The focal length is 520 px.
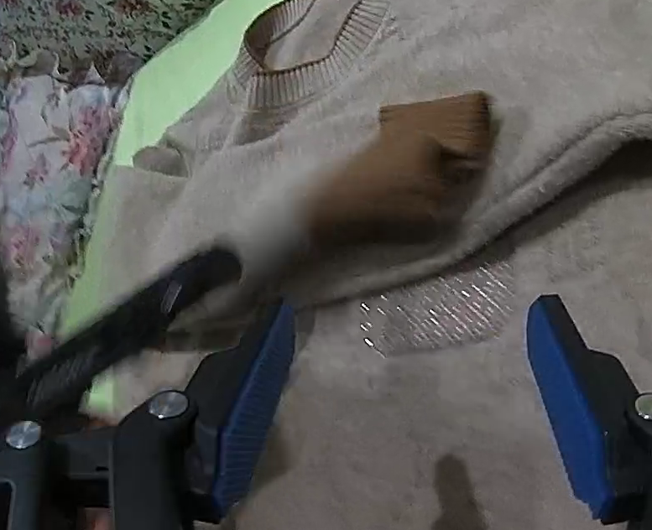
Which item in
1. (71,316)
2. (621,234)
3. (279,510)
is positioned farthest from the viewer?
(71,316)

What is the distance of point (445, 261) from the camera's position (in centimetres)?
20.7

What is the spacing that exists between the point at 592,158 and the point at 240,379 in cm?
13.6

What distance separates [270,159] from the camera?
320 millimetres

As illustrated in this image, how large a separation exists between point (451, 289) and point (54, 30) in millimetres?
689

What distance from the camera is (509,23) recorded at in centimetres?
22.0

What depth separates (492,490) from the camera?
0.533ft

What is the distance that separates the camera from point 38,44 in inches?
25.26

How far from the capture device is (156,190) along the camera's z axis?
15.88 inches

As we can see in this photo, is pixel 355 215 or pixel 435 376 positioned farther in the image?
pixel 355 215

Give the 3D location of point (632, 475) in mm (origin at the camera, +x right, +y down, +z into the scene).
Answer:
(45, 35, 65)

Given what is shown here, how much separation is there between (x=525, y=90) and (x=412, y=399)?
13.8 cm

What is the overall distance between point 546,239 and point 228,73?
322 millimetres

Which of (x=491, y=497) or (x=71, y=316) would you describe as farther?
(x=71, y=316)

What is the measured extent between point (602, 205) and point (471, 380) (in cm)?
8.1

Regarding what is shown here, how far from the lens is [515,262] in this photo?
18.7 centimetres

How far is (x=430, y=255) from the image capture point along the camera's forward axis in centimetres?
21.2

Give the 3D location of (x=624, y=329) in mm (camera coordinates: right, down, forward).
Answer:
(91, 23, 141)

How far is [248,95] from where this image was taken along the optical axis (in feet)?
1.182

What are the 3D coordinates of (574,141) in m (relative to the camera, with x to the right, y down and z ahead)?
(0.088, -0.043, 0.166)

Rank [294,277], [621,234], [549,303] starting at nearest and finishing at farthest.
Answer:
1. [549,303]
2. [621,234]
3. [294,277]

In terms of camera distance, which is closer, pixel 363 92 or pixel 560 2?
pixel 560 2

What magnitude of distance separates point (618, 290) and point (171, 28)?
0.611 meters
